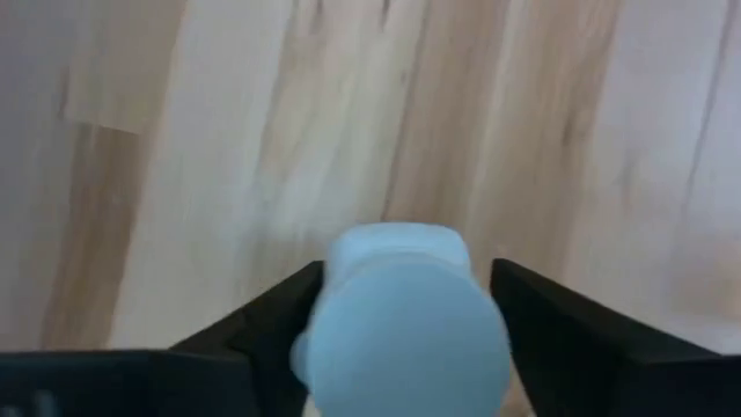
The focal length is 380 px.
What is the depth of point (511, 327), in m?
0.092
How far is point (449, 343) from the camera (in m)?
0.069
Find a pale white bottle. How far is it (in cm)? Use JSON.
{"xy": [402, 345], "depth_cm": 6.9}
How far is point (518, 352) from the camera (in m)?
0.089
